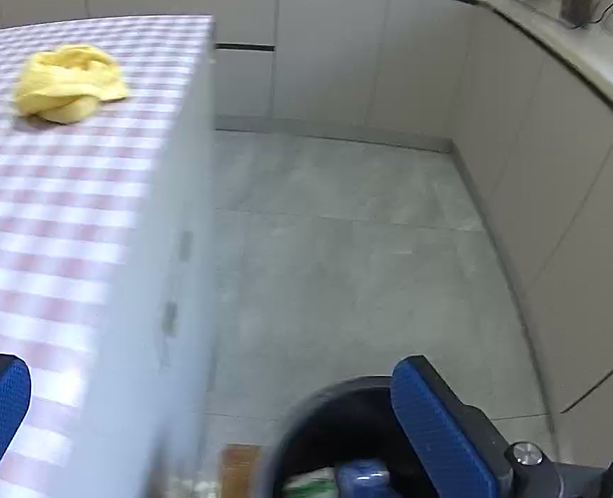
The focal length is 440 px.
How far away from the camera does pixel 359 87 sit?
70.63 inches

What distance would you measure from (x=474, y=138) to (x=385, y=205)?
0.527 metres

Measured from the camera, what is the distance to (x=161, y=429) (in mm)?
413

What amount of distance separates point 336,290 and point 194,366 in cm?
75.8

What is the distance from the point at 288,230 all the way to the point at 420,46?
0.975 m

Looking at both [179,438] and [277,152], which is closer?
[179,438]

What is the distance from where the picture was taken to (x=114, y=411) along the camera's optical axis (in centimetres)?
23.3

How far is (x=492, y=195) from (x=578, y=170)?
54.4 cm

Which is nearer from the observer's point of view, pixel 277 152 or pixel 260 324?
pixel 260 324

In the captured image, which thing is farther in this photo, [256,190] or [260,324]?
[256,190]

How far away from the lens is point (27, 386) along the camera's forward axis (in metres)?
0.094

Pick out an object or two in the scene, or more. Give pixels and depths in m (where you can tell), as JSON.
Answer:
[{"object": "blue cup", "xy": [363, 481]}, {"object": "green-and-white carton", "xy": [310, 495]}, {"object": "floor", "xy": [346, 227], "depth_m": 1.589}, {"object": "trash bin", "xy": [275, 453]}]

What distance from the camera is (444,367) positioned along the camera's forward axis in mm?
1233

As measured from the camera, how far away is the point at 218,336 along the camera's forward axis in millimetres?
1192

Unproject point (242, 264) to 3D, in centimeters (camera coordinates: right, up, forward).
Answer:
(-20.8, -5.0, 139.5)

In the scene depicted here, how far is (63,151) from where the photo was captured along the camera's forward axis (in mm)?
287

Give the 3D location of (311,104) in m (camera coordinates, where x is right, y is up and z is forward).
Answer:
(0.039, 0.639, 1.851)

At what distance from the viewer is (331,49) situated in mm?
1661
